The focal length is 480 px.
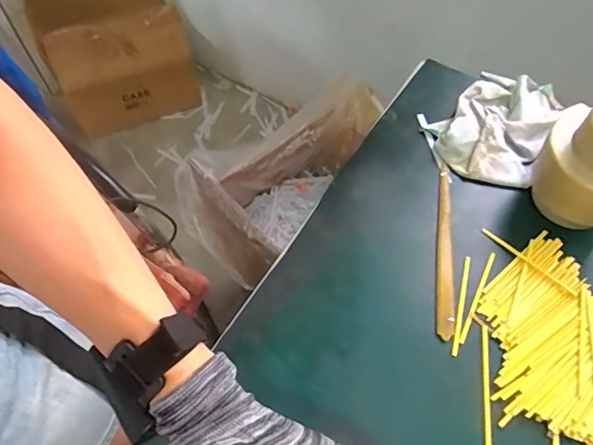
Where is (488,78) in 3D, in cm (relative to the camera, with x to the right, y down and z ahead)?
(25.3, -19.1, 63.0)

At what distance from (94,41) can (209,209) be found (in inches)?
29.82

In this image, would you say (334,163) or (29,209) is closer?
(29,209)

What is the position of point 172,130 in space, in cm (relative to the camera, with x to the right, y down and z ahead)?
(-38.4, -28.5, 147.1)

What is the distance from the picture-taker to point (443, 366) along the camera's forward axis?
442 millimetres

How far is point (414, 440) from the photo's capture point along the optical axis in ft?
1.37

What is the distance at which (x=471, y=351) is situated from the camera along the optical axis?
451 mm

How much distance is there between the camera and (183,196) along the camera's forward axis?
92.6cm

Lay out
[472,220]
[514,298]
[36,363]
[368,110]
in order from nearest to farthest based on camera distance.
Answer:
[36,363] → [514,298] → [472,220] → [368,110]

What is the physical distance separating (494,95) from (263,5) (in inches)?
41.73

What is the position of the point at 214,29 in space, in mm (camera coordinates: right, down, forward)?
(-270, -635, 1570)

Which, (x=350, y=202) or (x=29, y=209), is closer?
(x=29, y=209)

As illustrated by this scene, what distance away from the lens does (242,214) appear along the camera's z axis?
0.87m

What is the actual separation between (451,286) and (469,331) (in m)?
0.05

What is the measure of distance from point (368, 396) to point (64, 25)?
1328mm

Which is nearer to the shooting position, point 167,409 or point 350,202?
point 167,409

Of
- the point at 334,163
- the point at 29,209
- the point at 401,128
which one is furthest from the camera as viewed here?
the point at 334,163

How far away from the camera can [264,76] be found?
1586 mm

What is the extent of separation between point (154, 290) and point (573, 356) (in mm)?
382

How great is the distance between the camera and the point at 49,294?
279 mm

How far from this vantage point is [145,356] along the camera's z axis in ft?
0.88

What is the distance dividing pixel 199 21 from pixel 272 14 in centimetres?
27.3

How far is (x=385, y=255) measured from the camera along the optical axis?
1.647 feet
